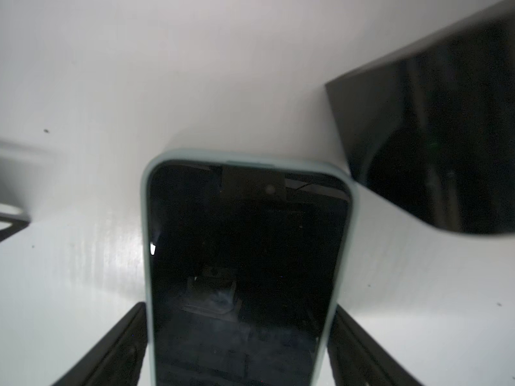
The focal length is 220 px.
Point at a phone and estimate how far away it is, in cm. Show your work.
Pixel: (248, 221)
Endpoints: (144, 267), (341, 267)
Span in pixels = 341 - 144 = 197 px
Physical span ≈ 7.4 cm
Distance from the camera = focal length × physical span / span in pixels = 220 × 7.4 / 197 = 8.3 cm
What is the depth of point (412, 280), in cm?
9.3
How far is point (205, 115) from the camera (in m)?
0.08
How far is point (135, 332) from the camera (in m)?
0.08
